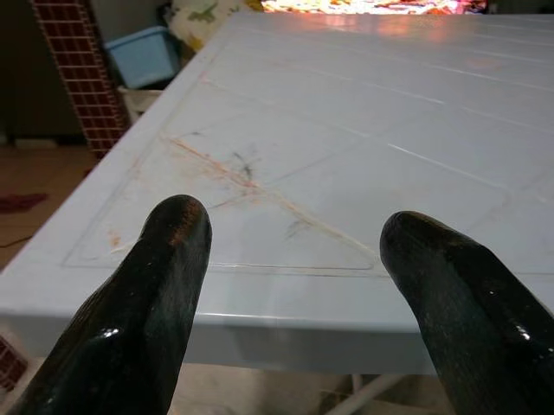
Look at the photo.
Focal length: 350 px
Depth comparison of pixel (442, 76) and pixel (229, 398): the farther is pixel (229, 398).
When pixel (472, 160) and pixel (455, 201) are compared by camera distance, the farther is pixel (472, 160).
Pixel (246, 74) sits 43.9cm from the camera.
